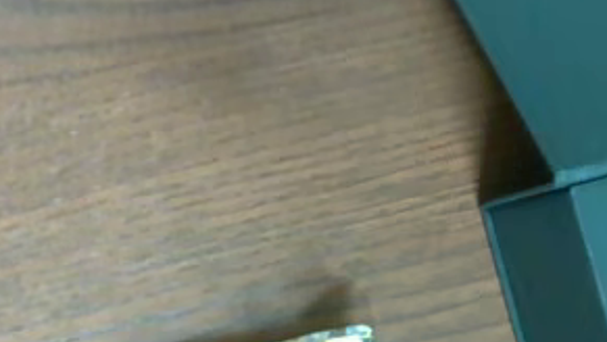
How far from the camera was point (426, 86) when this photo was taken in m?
0.31

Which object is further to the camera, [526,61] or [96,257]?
[96,257]

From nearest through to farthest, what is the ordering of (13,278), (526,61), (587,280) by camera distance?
(587,280) < (526,61) < (13,278)

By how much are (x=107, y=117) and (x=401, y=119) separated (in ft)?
0.42

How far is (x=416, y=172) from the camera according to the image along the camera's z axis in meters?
0.30

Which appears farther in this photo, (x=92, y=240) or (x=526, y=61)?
(x=92, y=240)

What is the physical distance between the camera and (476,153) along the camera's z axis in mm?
308

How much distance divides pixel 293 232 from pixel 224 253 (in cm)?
3.1

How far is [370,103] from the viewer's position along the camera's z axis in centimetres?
30.8

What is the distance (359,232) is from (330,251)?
0.01 meters

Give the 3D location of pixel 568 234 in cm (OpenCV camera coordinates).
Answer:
(9.4, 2.3, 23.4)

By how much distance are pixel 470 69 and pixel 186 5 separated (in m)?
0.13

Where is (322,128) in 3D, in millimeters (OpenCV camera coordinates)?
(9, -19, 304)

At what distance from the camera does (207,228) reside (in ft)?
0.97

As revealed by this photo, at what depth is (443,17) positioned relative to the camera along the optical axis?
0.32 meters

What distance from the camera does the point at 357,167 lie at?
0.30 m

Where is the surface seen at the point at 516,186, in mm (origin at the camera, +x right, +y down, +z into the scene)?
(99, 7, 307)

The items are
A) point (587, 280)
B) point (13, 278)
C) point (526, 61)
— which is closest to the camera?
point (587, 280)

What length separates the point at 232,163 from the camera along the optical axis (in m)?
0.30

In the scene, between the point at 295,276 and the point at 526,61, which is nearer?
the point at 526,61

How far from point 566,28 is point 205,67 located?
0.503 ft

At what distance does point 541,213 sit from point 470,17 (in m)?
0.08

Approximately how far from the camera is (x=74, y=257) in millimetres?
289
